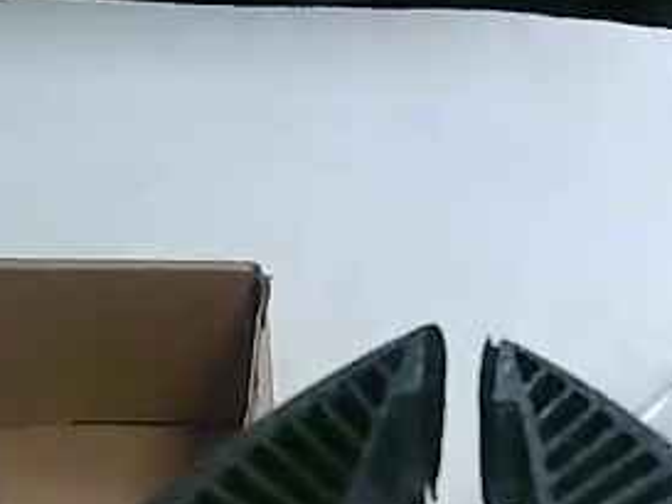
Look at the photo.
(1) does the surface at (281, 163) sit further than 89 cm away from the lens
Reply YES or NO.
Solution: NO
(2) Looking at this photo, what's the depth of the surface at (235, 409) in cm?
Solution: Relative to the camera, the surface at (235, 409) sits at a depth of 28.7 cm.
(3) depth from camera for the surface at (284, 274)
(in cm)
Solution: From the lens, the surface at (284, 274) is about 34.8 cm away.
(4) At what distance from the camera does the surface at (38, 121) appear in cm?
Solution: The surface at (38, 121) is at a depth of 42.3 cm.
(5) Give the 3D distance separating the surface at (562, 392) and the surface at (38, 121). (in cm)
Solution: The segment joining the surface at (562, 392) and the surface at (38, 121) has a length of 33.5 cm.
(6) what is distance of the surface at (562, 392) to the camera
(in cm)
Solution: The range from the camera to the surface at (562, 392) is 12.1 cm.
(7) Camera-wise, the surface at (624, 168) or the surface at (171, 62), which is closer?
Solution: Looking at the surface at (624, 168) and the surface at (171, 62), the camera sits closer to the surface at (624, 168).
